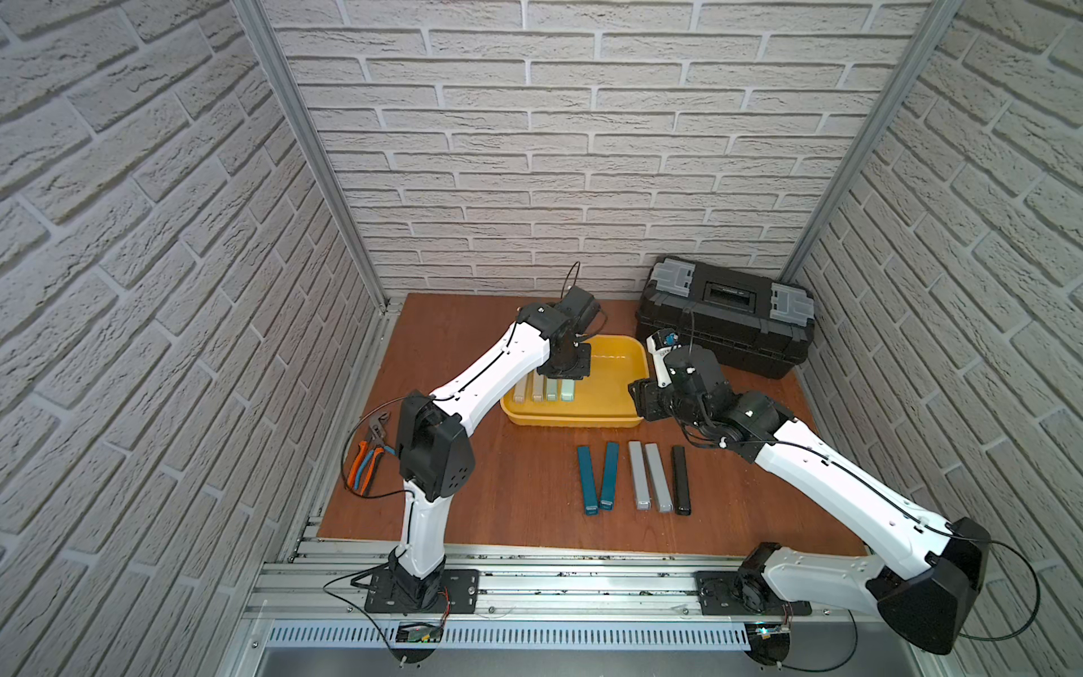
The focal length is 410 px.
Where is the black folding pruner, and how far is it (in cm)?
(679, 453), 90.1 cm
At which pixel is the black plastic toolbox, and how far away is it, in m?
(760, 325), 0.957 m
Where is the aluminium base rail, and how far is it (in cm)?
(325, 594), 67.9 cm
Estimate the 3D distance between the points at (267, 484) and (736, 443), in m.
0.840
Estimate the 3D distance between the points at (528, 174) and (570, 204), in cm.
12.9
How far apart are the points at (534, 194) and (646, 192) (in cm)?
27.4
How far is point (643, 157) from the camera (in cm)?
93.0
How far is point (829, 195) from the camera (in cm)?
97.2
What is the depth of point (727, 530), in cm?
82.8
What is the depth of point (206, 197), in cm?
62.9
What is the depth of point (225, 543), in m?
0.685
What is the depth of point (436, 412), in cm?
52.6
